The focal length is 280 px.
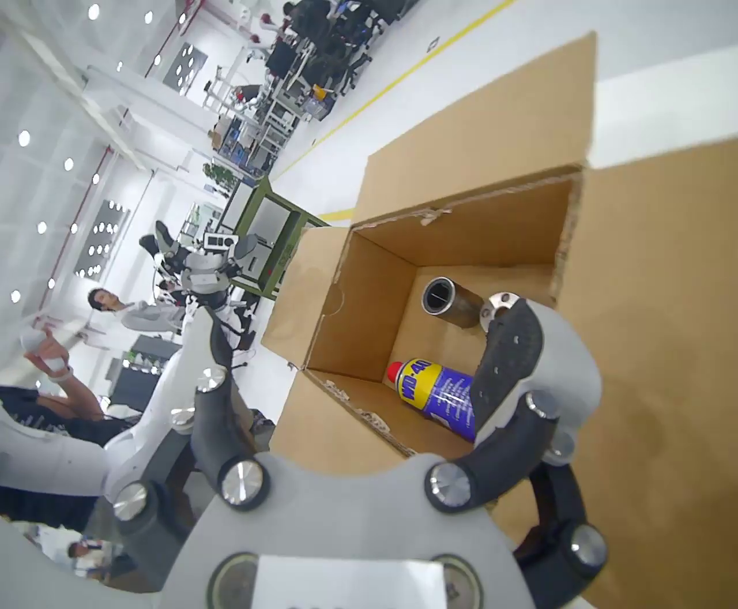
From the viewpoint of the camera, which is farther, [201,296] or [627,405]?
[201,296]

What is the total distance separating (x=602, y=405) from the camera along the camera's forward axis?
12.5cm

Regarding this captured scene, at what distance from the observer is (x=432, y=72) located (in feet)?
6.382

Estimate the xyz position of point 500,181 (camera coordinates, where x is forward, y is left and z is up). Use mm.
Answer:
(219, -119, 93)

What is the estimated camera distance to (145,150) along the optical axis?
4.842m

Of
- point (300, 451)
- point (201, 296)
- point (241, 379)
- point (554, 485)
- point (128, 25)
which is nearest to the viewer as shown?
point (554, 485)

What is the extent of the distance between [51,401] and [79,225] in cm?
579.0

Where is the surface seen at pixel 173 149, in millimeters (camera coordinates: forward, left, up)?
(4890, 3291, 2635)

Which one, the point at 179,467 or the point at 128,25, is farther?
the point at 128,25

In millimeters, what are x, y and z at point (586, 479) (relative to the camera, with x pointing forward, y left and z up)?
(120, -110, -88)

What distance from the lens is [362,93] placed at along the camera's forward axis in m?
2.961

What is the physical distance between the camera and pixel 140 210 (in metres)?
4.878

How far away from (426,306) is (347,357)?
0.159 m

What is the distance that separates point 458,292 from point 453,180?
13.1 centimetres

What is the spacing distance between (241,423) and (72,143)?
667.9cm

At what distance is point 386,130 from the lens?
2202 millimetres

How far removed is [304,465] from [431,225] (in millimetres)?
313

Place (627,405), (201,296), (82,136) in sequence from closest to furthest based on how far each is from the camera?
(627,405) → (201,296) → (82,136)

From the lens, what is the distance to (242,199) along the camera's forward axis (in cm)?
185.8

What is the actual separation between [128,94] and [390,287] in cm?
576.4

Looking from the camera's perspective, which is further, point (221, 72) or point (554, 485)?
point (221, 72)

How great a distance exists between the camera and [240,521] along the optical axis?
0.174 feet

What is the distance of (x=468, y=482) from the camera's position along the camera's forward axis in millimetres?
54
